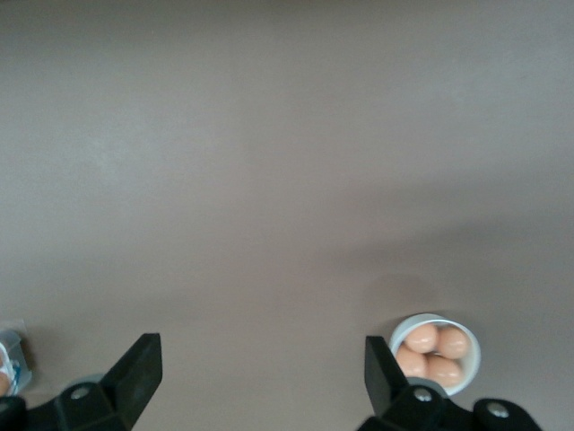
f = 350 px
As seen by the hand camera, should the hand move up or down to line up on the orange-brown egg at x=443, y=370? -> Down, as the camera sees it.
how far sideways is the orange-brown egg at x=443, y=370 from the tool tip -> Something like 0.222 metres to the right.
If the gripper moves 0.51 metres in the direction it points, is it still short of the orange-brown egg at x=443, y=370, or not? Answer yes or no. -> no
